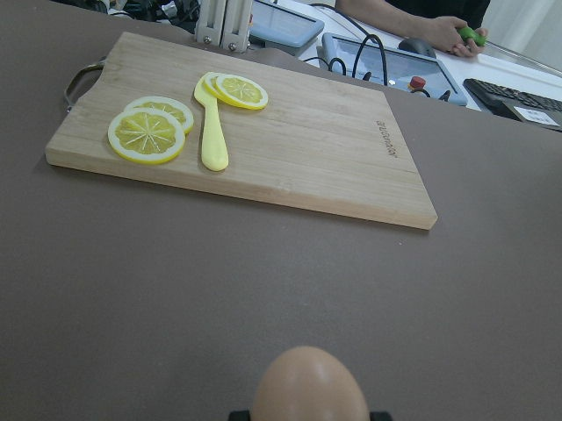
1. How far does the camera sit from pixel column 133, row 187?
I'd estimate 12.6 in.
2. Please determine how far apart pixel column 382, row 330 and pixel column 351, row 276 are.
The distance is about 1.8 in.
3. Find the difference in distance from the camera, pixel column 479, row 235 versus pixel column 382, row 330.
4.3 in behind.
